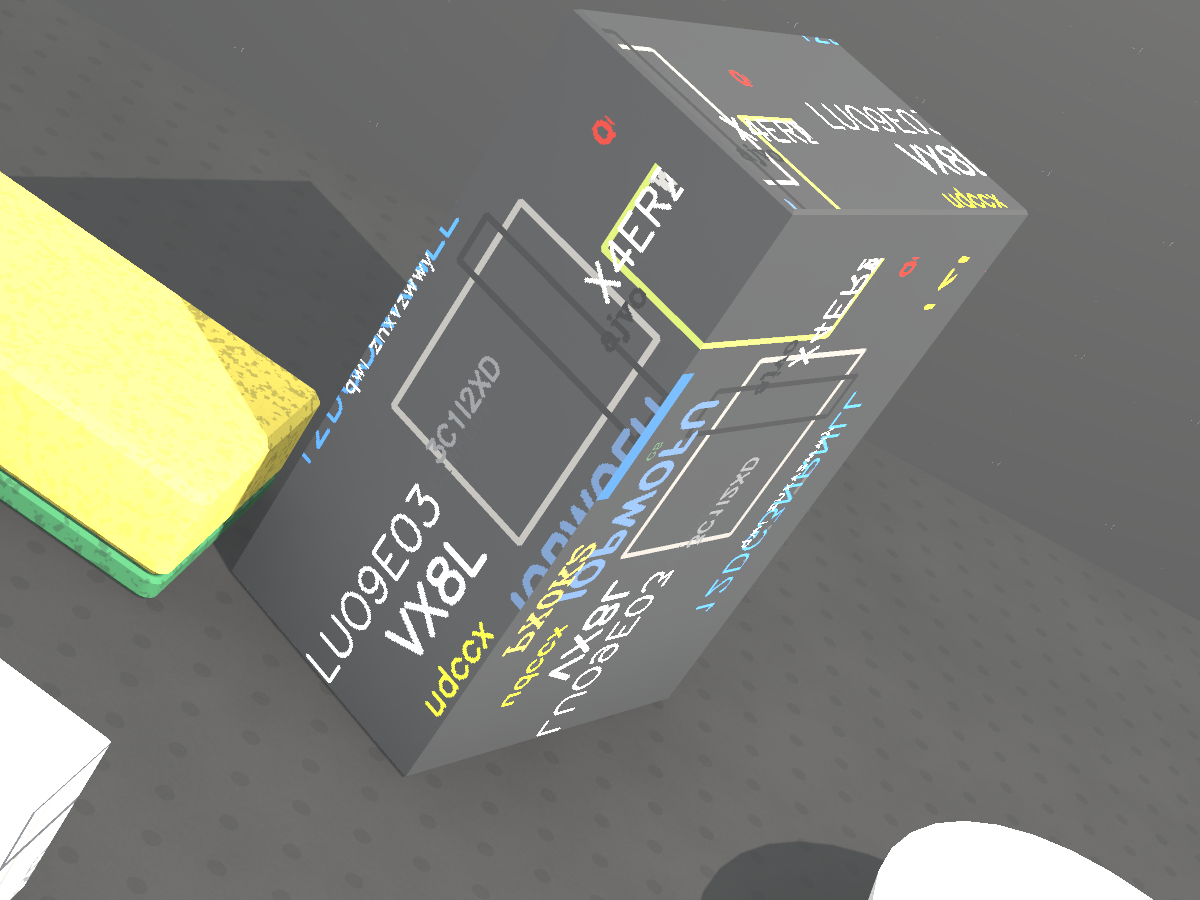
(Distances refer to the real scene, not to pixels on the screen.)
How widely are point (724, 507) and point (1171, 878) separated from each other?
213 mm

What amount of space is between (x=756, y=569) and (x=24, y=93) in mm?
249

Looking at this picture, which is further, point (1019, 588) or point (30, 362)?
point (1019, 588)

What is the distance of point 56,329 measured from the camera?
50.5 centimetres

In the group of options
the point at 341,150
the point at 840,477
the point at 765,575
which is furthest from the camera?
the point at 341,150

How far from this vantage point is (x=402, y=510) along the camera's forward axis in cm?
49.2

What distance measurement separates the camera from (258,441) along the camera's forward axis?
20.21 inches

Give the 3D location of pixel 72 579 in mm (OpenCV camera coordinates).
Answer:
(-110, 27, 491)

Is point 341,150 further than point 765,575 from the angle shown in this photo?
Yes

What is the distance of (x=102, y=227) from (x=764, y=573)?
0.665 feet

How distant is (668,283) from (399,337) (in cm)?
6.8

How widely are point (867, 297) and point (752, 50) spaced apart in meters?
0.059

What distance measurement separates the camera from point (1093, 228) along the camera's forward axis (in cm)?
92.9

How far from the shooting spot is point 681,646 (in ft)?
1.829

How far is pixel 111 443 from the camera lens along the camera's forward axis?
486mm

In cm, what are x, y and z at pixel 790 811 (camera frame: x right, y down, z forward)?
(4.6, 8.7, 56.9)

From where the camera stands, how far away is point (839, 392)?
51.1cm

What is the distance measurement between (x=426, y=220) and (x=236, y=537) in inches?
8.24

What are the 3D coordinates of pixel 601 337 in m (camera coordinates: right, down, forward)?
(0.000, -0.022, 0.459)

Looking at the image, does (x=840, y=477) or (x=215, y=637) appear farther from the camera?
(x=840, y=477)

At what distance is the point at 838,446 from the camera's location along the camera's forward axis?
0.534 m

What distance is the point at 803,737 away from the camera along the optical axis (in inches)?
23.60

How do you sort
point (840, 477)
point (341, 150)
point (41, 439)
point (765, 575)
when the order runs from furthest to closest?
point (341, 150)
point (840, 477)
point (765, 575)
point (41, 439)
